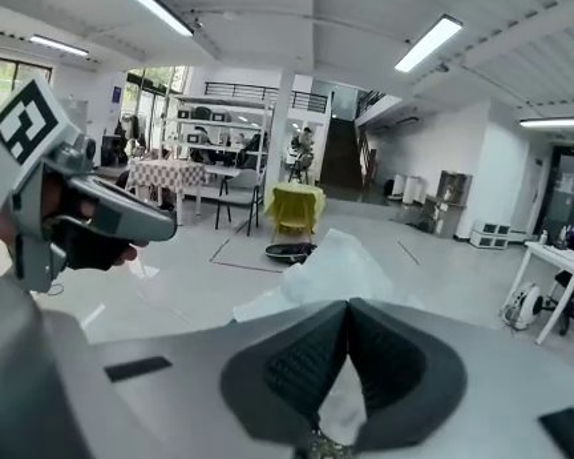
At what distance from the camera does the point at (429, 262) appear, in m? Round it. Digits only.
2.2
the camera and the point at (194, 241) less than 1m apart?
No.
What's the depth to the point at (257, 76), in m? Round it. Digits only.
7.6
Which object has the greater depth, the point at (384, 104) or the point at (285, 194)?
point at (384, 104)
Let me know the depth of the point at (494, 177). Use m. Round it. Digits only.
2.4
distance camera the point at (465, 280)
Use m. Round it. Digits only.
1.8
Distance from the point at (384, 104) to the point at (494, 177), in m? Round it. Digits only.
3.5
